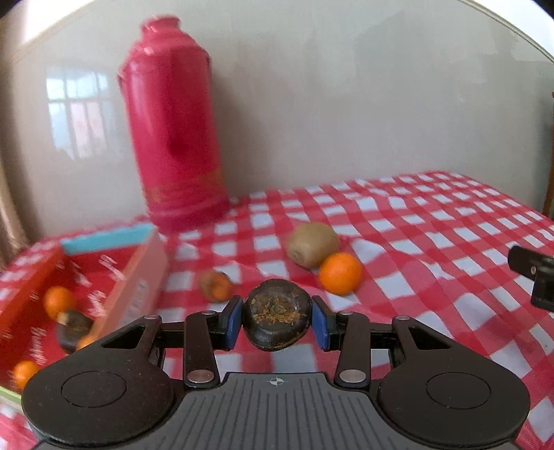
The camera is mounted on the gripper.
Q: how far away is the small orange-brown fruit at (216, 285) from the camera in this shot
A: It's 23 centimeters away.
Q: how far away is the checked tablecloth at (432, 242) from the camera in this shot
A: It's 28 centimeters away.
Q: how far away is the kiwi at (313, 244) from the camera in this shot
A: It's 25 centimeters away.
Q: how far away is the tall red thermos at (173, 132) from the camera in this shot
A: It's 31 centimeters away.
Q: how far away is the orange at (340, 273) from the camera in this shot
A: It's 22 centimeters away.
Q: how far away is the red open box at (114, 273) from the camera in this shot
A: It's 29 centimeters away.
